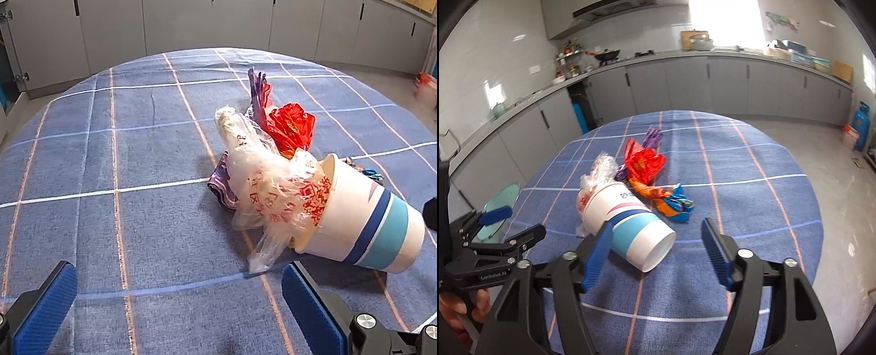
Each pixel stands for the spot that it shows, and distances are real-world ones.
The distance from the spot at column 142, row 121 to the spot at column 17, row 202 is 15.9 cm.
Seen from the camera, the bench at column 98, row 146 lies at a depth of 25.4 cm.
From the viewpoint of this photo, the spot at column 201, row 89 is 35.3 cm away.
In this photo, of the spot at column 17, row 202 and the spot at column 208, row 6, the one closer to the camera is the spot at column 17, row 202.
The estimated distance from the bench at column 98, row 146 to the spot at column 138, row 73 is 16.4 cm.
